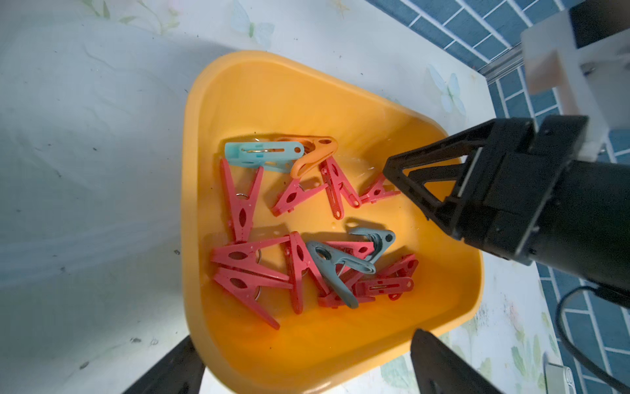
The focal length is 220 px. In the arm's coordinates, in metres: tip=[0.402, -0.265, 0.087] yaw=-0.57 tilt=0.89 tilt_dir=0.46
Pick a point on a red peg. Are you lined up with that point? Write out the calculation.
Red peg: pixel (239, 282)
Where the gripper would land if lowered straight down: (258, 314)
Gap right in the image ≈ -0.013 m
Gap up in the image ≈ 0.018 m
Image right, in the arm's axes = (cos(yaw), sin(yaw)) = (cos(-0.57), sin(-0.57)) = (0.842, -0.540)
Image up, in the arm's axes = (-sin(yaw), cos(yaw)) = (0.540, 0.842)
Move = gap right × image right + gap up × image up = -0.013 × (0.842, -0.540) + 0.018 × (0.540, 0.842) = (-0.001, 0.022) m
New position = tip + move = (0.402, -0.265) + (-0.001, 0.022) = (0.401, -0.243) m
Length of the move = √((-0.001)² + 0.022²) = 0.022 m
Lined up (within 0.02 m)? 0.022 ≥ 0.02, so no
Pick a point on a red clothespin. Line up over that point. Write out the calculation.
Red clothespin: pixel (241, 207)
Where the gripper would land if lowered straight down: (258, 314)
Gap right in the image ≈ -0.015 m
Gap up in the image ≈ 0.065 m
Image right, in the arm's axes = (cos(yaw), sin(yaw)) = (cos(-0.57), sin(-0.57)) = (0.842, -0.540)
Image up, in the arm's axes = (-sin(yaw), cos(yaw)) = (0.540, 0.842)
Move = gap right × image right + gap up × image up = -0.015 × (0.842, -0.540) + 0.065 × (0.540, 0.842) = (0.022, 0.063) m
New position = tip + move = (0.402, -0.265) + (0.022, 0.063) = (0.424, -0.202) m
Length of the move = √(0.022² + 0.063²) = 0.067 m
Lined up before moving (within 0.02 m)? 0.067 ≥ 0.02, so no
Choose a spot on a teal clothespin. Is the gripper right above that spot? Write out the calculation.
Teal clothespin: pixel (272, 156)
Where the gripper would land if lowered straight down: (258, 314)
Gap right in the image ≈ 0.003 m
Gap up in the image ≈ 0.103 m
Image right, in the arm's axes = (cos(yaw), sin(yaw)) = (cos(-0.57), sin(-0.57)) = (0.842, -0.540)
Image up, in the arm's axes = (-sin(yaw), cos(yaw)) = (0.540, 0.842)
Move = gap right × image right + gap up × image up = 0.003 × (0.842, -0.540) + 0.103 × (0.540, 0.842) = (0.058, 0.085) m
New position = tip + move = (0.402, -0.265) + (0.058, 0.085) = (0.460, -0.180) m
Length of the move = √(0.058² + 0.085²) = 0.103 m
Lined up (within 0.02 m)? 0.103 ≥ 0.02, so no
